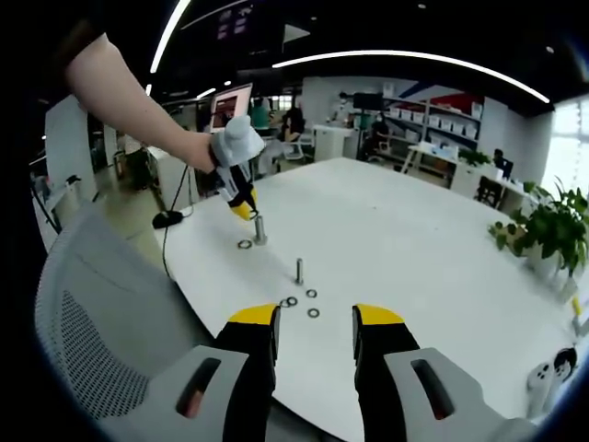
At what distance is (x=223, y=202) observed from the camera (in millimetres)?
636

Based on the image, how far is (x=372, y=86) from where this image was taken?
4.43 metres

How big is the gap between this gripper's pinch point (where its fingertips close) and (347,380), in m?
0.18

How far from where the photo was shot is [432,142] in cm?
404.9

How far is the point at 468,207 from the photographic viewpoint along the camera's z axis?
0.72 m

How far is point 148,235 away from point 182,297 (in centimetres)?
198.8

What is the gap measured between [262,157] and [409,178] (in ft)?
6.33

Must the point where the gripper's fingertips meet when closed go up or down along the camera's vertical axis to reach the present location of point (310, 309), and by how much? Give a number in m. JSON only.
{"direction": "down", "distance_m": 0.095}

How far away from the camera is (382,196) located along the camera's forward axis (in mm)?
730

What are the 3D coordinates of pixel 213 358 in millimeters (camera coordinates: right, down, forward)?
(-36, 53, 53)

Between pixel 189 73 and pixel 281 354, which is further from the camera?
pixel 189 73

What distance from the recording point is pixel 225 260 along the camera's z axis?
1.289ft

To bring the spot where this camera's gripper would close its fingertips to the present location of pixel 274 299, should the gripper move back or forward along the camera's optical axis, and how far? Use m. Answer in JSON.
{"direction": "forward", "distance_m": 0.188}

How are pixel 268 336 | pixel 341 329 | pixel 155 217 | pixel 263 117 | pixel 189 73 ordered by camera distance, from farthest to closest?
1. pixel 189 73
2. pixel 263 117
3. pixel 155 217
4. pixel 341 329
5. pixel 268 336

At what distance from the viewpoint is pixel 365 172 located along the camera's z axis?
1.00 m

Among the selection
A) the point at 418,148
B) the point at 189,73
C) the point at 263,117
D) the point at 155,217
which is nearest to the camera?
the point at 155,217

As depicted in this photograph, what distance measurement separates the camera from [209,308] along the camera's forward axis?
11.11 inches

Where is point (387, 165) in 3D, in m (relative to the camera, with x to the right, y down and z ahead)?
(1.813, -1.255, 4.092)

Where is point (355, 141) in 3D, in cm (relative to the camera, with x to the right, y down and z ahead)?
(100.5, -169.0, 386.5)

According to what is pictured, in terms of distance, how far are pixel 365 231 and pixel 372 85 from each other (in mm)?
5770

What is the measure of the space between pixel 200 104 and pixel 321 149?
4179mm

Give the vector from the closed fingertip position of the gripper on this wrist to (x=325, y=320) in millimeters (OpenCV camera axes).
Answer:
(15, 107, 155)

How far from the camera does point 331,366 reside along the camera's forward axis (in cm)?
21.3

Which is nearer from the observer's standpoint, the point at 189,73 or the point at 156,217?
the point at 156,217

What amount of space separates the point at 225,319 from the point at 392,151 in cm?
526.3

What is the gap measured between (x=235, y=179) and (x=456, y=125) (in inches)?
211.86
